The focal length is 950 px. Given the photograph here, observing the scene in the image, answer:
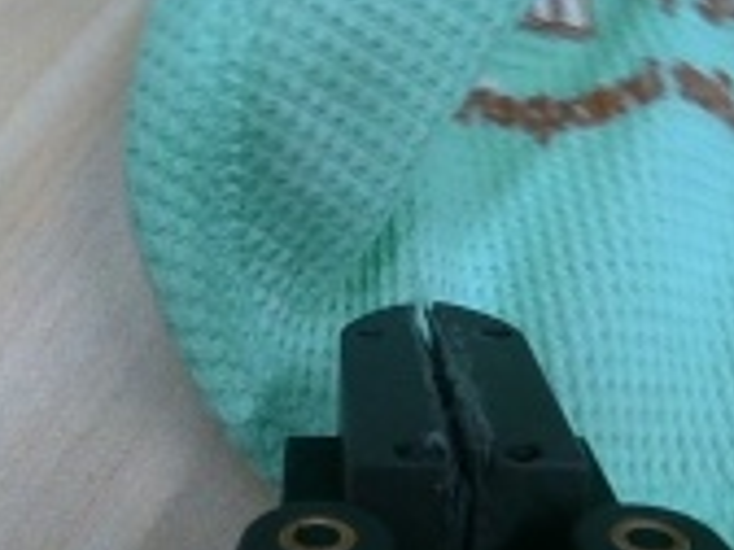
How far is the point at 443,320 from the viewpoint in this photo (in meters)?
0.096

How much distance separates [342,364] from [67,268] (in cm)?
4.8

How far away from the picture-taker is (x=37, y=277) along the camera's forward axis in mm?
120

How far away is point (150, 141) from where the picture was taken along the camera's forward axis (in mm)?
100

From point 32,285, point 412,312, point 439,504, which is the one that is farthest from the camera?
point 32,285

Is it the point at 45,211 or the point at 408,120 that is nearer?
the point at 408,120

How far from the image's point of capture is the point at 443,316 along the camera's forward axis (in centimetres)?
9.7

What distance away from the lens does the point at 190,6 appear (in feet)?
0.345

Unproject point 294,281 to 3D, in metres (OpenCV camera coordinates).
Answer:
(-0.008, 0.001, 0.101)

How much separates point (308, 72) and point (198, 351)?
0.032m

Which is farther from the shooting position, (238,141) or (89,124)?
(89,124)

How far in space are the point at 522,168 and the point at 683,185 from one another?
18 mm

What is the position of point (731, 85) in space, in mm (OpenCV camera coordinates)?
(45, -23, 118)

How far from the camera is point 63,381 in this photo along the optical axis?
0.378 feet

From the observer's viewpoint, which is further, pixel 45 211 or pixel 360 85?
pixel 45 211

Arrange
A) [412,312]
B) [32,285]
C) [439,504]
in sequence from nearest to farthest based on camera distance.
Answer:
[439,504]
[412,312]
[32,285]

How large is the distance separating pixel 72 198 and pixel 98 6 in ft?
0.100

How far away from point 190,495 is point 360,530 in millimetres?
45

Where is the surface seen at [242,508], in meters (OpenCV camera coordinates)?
(-0.014, 0.027, 0.108)

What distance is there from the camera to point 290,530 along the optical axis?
71mm

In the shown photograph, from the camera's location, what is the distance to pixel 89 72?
13.2 centimetres

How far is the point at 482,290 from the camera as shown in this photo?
0.103 meters

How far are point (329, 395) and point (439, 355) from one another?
0.012m
